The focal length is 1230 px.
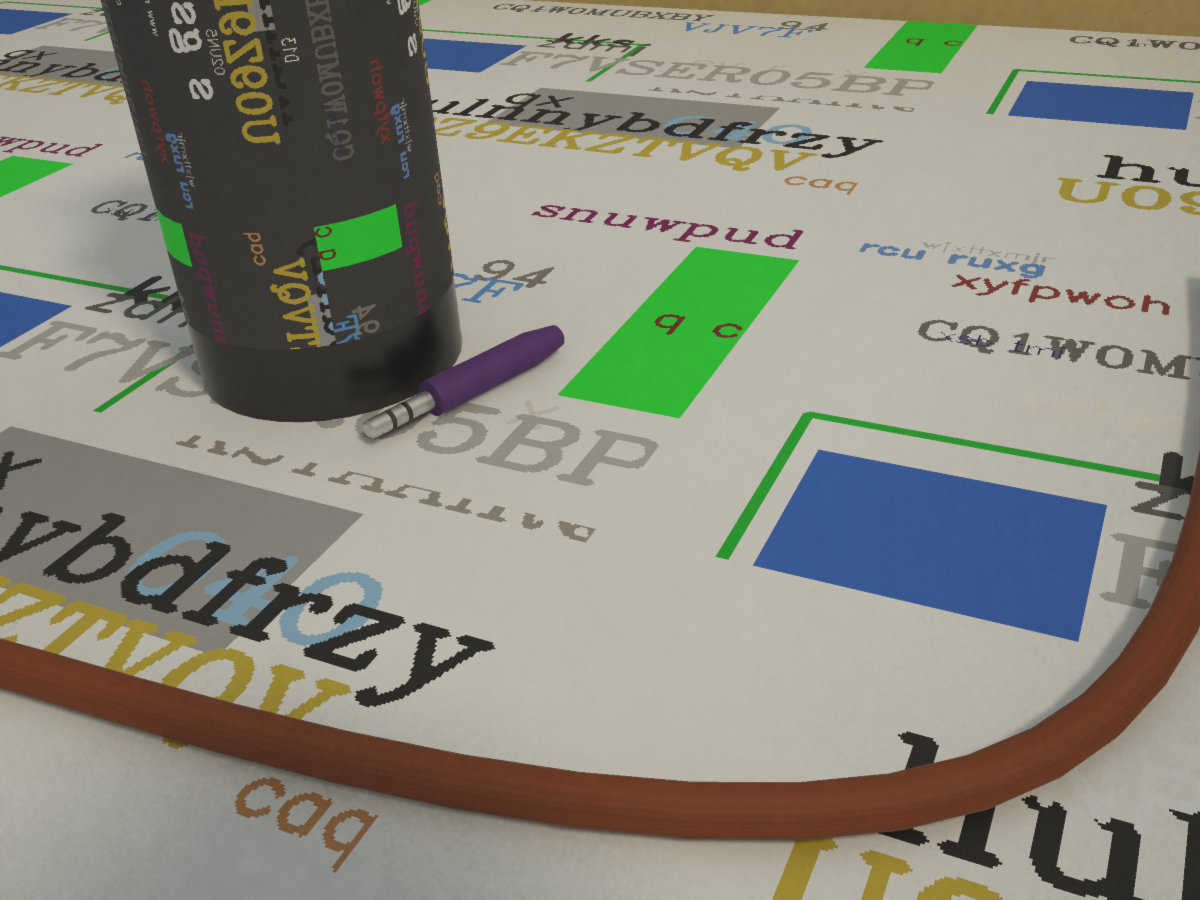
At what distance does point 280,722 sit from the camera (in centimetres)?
15.1

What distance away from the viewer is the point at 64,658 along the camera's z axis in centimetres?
16.4

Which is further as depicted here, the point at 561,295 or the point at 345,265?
the point at 561,295

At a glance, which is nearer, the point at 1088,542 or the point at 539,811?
the point at 539,811

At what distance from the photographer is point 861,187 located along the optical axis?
30.4cm

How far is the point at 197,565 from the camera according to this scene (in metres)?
0.189

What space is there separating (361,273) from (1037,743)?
13.2cm

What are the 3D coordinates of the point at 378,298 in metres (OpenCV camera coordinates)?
(-0.039, -0.026, 0.216)

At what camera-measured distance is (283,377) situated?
0.219m

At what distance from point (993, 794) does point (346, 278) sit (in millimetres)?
132

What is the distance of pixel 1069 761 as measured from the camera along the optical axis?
0.466 feet

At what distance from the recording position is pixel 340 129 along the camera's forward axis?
19.9 cm

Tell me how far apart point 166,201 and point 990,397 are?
146 mm

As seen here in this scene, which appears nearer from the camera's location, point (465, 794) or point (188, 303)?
point (465, 794)

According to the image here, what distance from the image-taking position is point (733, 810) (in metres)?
0.137

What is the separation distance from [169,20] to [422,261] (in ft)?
0.188

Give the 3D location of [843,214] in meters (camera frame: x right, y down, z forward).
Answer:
(0.057, -0.055, 0.290)
